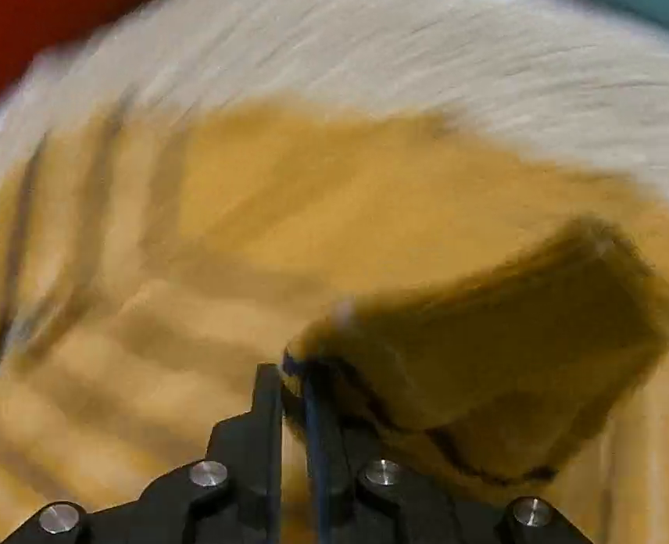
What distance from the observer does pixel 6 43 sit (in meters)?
0.268

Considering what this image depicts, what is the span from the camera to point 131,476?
145 millimetres

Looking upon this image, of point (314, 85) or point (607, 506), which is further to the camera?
point (314, 85)

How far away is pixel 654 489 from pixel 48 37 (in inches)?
18.12

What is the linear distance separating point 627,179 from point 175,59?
30.2cm

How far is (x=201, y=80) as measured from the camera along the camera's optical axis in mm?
285

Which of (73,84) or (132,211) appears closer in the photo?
(132,211)

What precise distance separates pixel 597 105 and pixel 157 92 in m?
0.295

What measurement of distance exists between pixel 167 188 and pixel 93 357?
0.084 meters

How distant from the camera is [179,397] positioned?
15.8 centimetres

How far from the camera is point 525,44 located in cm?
31.2

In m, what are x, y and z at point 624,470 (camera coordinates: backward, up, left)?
(-0.132, -0.068, -0.100)

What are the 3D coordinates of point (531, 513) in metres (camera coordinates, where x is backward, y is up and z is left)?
(-0.070, -0.041, -0.034)

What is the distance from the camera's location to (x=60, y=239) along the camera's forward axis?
19.0 centimetres

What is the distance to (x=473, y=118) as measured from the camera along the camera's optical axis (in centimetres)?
27.0

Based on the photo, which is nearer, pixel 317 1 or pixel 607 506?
pixel 607 506

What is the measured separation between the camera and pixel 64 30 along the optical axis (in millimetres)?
307
